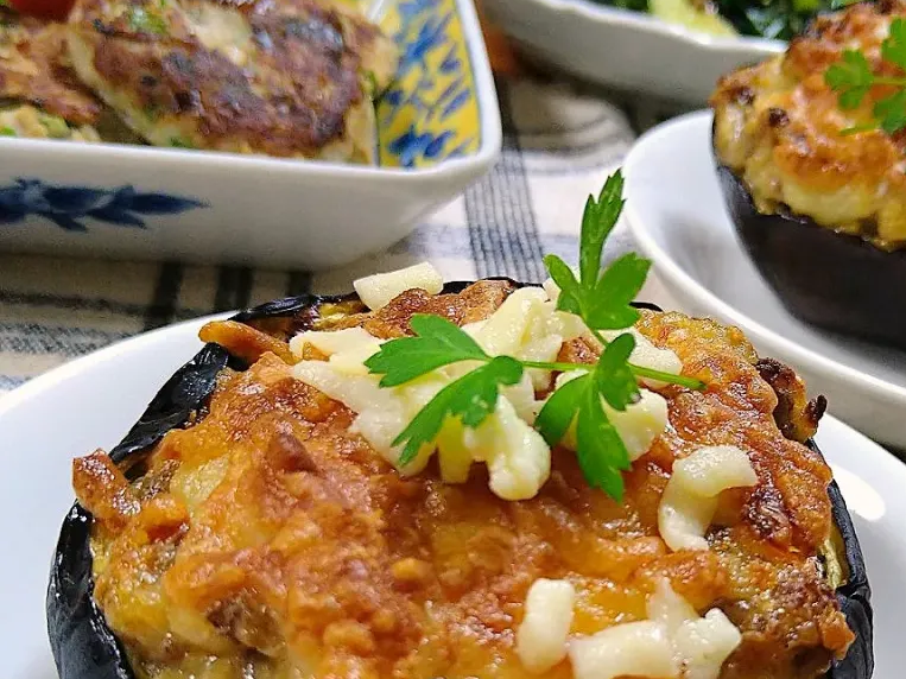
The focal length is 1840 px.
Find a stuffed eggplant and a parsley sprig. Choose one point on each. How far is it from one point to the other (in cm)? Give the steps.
Stuffed eggplant: pixel (469, 652), depth ≈ 20.9 cm
Parsley sprig: pixel (507, 370), depth ≈ 21.6 cm
Offset across the image ≈ 3.3 cm
Depth offset = 21.6 − 20.9 = 0.7 cm
Distance = √(offset across the image² + depth offset²) = √(3.3² + 0.7²) = 3.4 cm
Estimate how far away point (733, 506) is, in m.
0.23
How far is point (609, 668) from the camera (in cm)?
20.5
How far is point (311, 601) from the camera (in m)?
0.21
